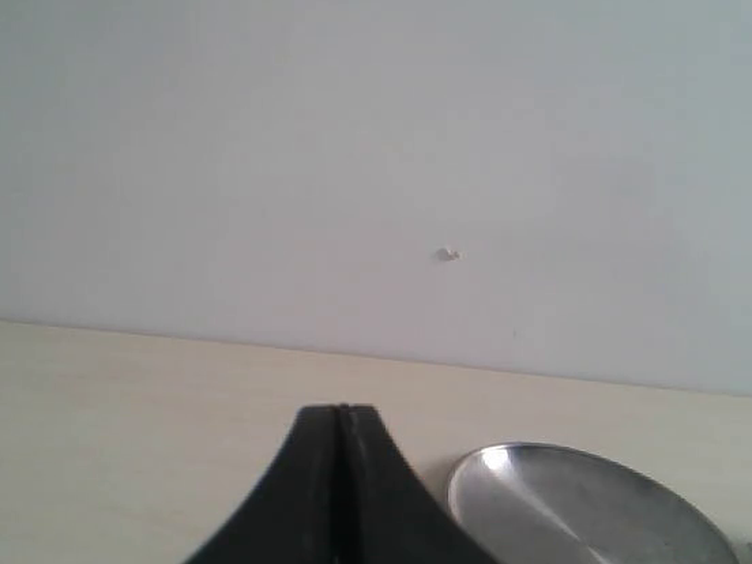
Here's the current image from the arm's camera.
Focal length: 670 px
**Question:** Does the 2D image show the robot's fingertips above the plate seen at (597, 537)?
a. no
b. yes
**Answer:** b

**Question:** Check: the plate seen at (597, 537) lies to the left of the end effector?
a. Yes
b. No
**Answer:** b

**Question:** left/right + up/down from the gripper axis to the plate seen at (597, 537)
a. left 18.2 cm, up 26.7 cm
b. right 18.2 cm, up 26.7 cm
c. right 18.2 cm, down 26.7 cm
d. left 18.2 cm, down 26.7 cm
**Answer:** c

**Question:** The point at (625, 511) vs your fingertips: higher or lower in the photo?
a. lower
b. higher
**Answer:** a

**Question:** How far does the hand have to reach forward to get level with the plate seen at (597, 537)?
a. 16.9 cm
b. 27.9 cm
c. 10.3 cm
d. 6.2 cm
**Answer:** b

